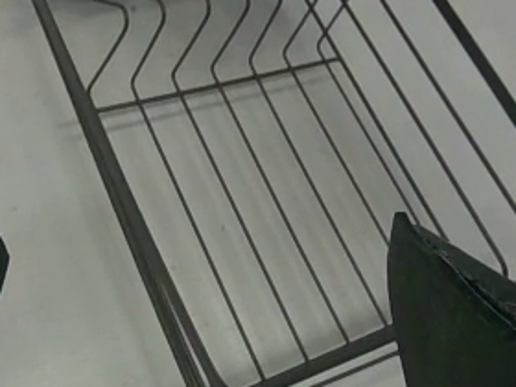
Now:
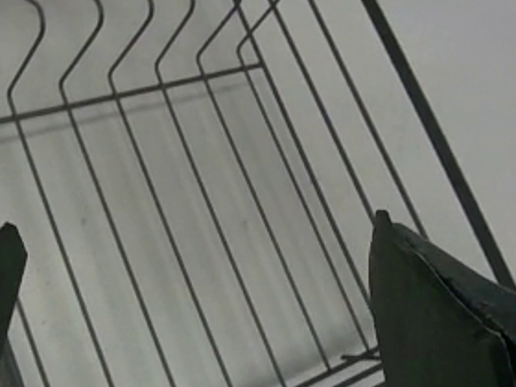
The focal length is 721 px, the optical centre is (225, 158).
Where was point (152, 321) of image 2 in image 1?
[265, 272]
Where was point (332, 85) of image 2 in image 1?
[409, 77]
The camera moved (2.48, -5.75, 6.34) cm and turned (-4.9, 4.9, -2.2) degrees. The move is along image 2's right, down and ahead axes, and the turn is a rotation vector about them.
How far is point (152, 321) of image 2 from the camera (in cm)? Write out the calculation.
In image 1: (265, 272)
Lens distortion: small
With the camera's turn undone = (265, 272) rotated by (4.9, -4.9, 2.2) degrees = (200, 210)
Parallax in y = 210 - 321 = -111 px
Pixels from centre = 210 - 158 = 52 px
Depth = (focal length * move down - pixels from centre * move ahead) / parallax = (721 * (-5.75) - 52 * 6.34) / (-111) = (-4145.75 - 329.68) / (-111) = -4475.43 / (-111) = 40.3 cm
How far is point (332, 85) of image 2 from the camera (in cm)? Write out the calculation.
In image 1: (409, 77)
Lens distortion: small
With the camera's turn undone = (409, 77) rotated by (4.9, -4.9, 2.2) degrees = (351, 22)
Parallax in y = 22 - 85 = -63 px
Pixels from centre = 22 - 158 = -136 px
Depth = (focal length * move down - pixels from centre * move ahead) / parallax = (721 * (-5.75) - (-136) * 6.34) / (-63) = (-4145.75 - (-862.24)) / (-63) = -3283.51 / (-63) = 52.1 cm
